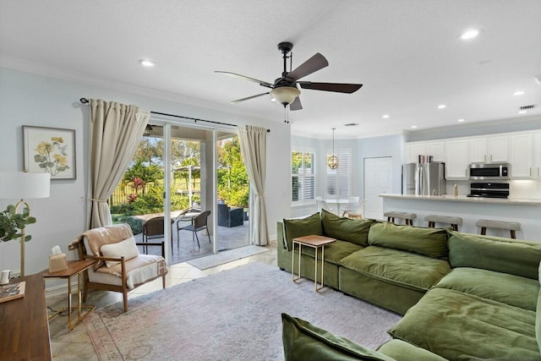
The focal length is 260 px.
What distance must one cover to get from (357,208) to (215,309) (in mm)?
4899

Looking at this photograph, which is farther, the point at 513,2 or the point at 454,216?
the point at 454,216

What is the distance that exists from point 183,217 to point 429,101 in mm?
4826

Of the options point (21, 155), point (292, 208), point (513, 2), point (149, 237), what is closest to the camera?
point (513, 2)

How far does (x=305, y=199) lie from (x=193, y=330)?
5.99 metres

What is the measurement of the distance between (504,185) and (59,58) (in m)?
8.37

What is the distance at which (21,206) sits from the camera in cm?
306

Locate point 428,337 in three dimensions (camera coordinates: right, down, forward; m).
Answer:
(0.97, 0.97, 1.62)

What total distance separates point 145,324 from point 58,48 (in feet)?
9.73

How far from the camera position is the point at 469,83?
12.3 feet

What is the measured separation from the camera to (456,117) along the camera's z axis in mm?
5875

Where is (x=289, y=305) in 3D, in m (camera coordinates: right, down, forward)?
(0.21, 1.41, 2.97)

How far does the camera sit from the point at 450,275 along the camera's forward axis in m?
2.54

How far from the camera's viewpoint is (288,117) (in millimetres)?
6086

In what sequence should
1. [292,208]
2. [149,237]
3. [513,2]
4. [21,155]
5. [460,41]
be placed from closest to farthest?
[513,2], [460,41], [21,155], [149,237], [292,208]

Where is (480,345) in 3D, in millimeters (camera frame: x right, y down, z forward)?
(1202, 943, 1505)

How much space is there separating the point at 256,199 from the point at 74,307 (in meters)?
3.37

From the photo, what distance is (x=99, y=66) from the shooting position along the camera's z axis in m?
3.17

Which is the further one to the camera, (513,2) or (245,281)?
(245,281)

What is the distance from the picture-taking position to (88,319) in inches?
106

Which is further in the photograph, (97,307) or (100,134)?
(100,134)

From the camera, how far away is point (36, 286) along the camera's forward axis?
2029 millimetres

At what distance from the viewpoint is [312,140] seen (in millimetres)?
8391
